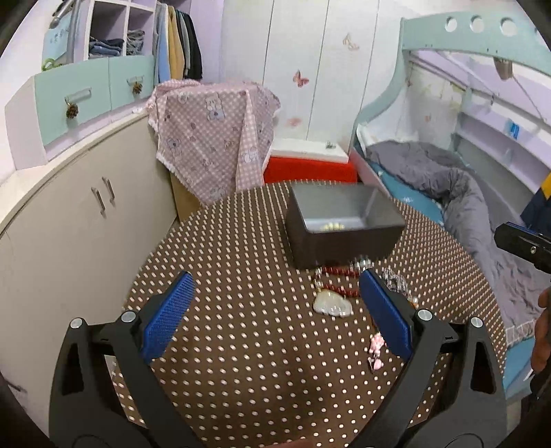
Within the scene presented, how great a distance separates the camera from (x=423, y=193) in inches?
40.28

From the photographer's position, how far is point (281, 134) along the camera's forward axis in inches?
63.15

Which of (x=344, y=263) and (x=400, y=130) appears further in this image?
(x=400, y=130)

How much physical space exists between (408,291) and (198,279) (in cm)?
26.3

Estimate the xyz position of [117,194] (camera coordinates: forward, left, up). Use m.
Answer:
(0.627, 0.587, 0.068)

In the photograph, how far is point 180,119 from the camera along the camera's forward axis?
83.9cm

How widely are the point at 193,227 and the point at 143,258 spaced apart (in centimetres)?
77.8

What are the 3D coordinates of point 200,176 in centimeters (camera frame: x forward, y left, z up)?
(99.1, 37.3, 18.0)

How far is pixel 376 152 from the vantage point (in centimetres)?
128.5

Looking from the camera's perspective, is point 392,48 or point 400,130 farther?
point 400,130

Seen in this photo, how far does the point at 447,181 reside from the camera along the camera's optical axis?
0.867m

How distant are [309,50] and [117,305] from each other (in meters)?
1.854

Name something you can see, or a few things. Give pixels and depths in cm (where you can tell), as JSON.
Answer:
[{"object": "pale cabinet", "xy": [69, 224]}, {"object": "round brown polka-dot desk", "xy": [241, 345], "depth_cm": 17.1}]

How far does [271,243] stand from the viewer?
0.926 feet

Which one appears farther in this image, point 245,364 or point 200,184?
point 200,184

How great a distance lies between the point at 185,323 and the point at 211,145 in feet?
2.841

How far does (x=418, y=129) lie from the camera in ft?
4.865

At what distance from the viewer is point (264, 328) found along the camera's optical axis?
0.614 feet
